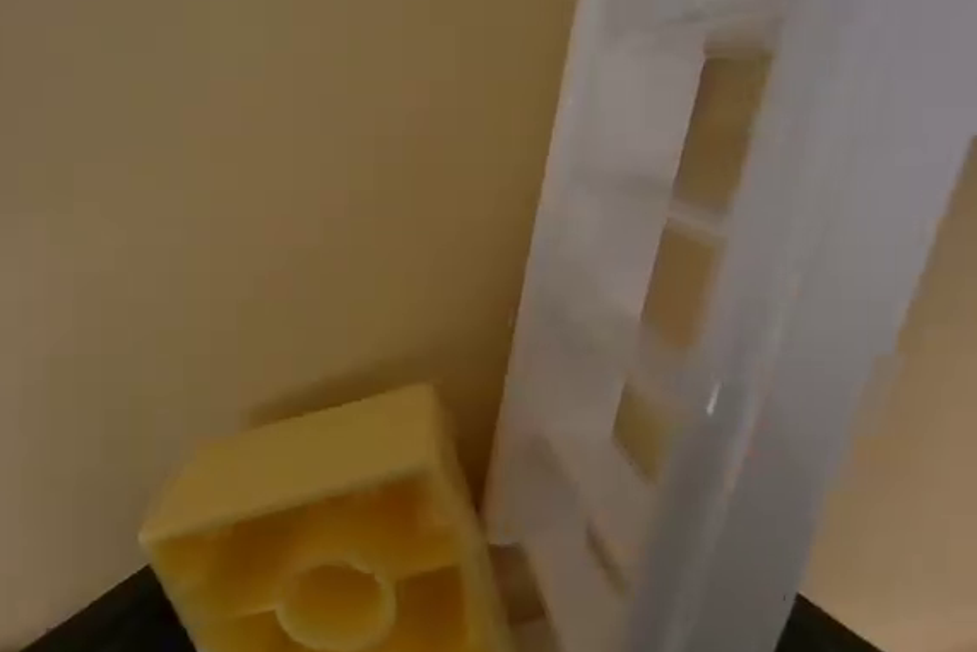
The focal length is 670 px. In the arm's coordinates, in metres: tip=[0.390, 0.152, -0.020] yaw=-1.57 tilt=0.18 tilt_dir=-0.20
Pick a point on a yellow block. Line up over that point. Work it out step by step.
Yellow block: pixel (341, 599)
Where the gripper would land: (447, 575)
Gap right in the picture: about -0.012 m
Gap up in the picture: about 0.013 m (measured parallel to the ground, though from here the point appears below the landing spot)
Picture right, in the arm's axes = (cos(yaw), sin(yaw)) = (cos(-1.57), sin(-1.57)) = (0.001, -1.000)
Picture up, in the arm's axes = (-sin(yaw), cos(yaw)) = (1.000, 0.001)
Move = gap right * picture right + gap up * picture up = -0.012 * (0.001, -1.000) + 0.013 * (1.000, 0.001) = (0.013, 0.012) m
New position = tip + move = (0.390, 0.152) + (0.013, 0.012) = (0.403, 0.164) m
Length of the move = sqrt(0.013^2 + 0.012^2) = 0.018 m
Lined up to begin with (within 0.02 m)? 0.018 < 0.02, so yes
